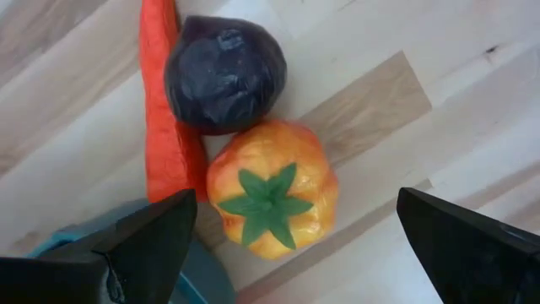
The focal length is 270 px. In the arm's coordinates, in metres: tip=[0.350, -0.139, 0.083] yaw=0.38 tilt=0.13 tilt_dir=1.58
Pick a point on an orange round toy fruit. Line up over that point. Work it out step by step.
Orange round toy fruit: pixel (272, 186)
Going straight down, the gripper lands at: (290, 180)
Gap right in the picture ≈ -0.009 m
Gap up in the picture ≈ -0.003 m
Picture right, in the arm's axes = (cos(yaw), sin(yaw)) = (cos(0.38), sin(0.38)) = (0.929, 0.371)
Picture up, in the arm's axes = (-sin(yaw), cos(yaw)) = (-0.371, 0.929)
Move = gap right × picture right + gap up × picture up = -0.009 × (0.929, 0.371) + (-0.003) × (-0.371, 0.929) = (-0.007, -0.006) m
New position = tip + move = (0.350, -0.139) + (-0.007, -0.006) = (0.343, -0.145) m
Distance to move = √((-0.007)² + (-0.006)²) = 0.009 m
Already lined up (within 0.02 m)? 0.009 < 0.02, so yes
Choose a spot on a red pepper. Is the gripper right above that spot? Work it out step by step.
Red pepper: pixel (177, 164)
Going straight down, the gripper lands at: (290, 180)
Gap right in the picture ≈ -0.065 m
Gap up in the picture ≈ 0.001 m
Picture right, in the arm's axes = (cos(yaw), sin(yaw)) = (cos(0.38), sin(0.38)) = (0.929, 0.371)
Picture up, in the arm's axes = (-sin(yaw), cos(yaw)) = (-0.371, 0.929)
Move = gap right × picture right + gap up × picture up = -0.065 × (0.929, 0.371) + 0.001 × (-0.371, 0.929) = (-0.061, -0.023) m
New position = tip + move = (0.350, -0.139) + (-0.061, -0.023) = (0.289, -0.162) m
Distance to move = √((-0.061)² + (-0.023)²) = 0.065 m
Lined up (within 0.02 m)? 0.065 ≥ 0.02, so no
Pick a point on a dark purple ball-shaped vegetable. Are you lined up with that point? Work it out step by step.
Dark purple ball-shaped vegetable: pixel (225, 68)
Going straight down, the gripper lands at: (290, 180)
Gap right in the picture ≈ -0.029 m
Gap up in the picture ≈ 0.054 m
Picture right, in the arm's axes = (cos(yaw), sin(yaw)) = (cos(0.38), sin(0.38)) = (0.929, 0.371)
Picture up, in the arm's axes = (-sin(yaw), cos(yaw)) = (-0.371, 0.929)
Move = gap right × picture right + gap up × picture up = -0.029 × (0.929, 0.371) + 0.054 × (-0.371, 0.929) = (-0.047, 0.039) m
New position = tip + move = (0.350, -0.139) + (-0.047, 0.039) = (0.303, -0.100) m
Distance to move = √((-0.047)² + 0.039²) = 0.061 m
Lined up (within 0.02 m)? 0.061 ≥ 0.02, so no
